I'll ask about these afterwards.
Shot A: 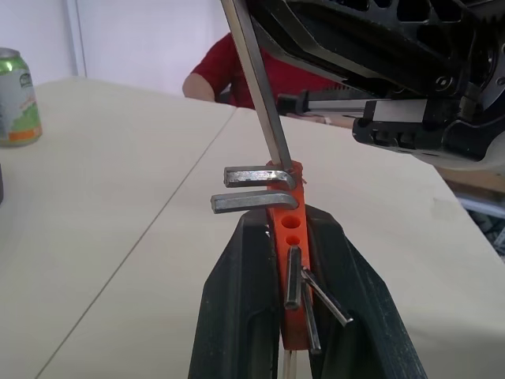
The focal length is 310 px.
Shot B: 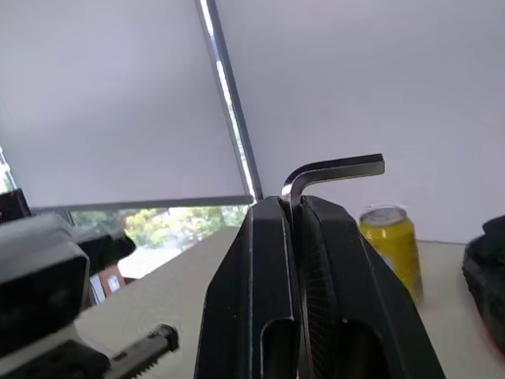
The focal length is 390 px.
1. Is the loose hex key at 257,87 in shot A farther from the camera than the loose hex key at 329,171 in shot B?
no
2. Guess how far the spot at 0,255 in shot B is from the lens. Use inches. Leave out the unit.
5.3
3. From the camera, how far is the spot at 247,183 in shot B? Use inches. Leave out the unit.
39.3
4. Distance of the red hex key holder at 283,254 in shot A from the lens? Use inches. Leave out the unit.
2.8
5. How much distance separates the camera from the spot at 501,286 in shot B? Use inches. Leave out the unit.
13.6
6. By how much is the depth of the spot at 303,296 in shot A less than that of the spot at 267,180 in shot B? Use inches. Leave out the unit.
34.8
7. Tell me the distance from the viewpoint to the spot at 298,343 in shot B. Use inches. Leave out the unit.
2.4
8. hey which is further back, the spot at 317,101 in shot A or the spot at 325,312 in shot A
spot at 317,101 in shot A
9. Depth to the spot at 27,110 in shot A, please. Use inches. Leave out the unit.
15.0
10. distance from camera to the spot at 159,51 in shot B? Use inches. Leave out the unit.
40.2
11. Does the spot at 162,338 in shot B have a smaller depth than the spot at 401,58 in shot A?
no
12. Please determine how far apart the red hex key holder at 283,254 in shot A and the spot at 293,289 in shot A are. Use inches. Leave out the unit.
0.4
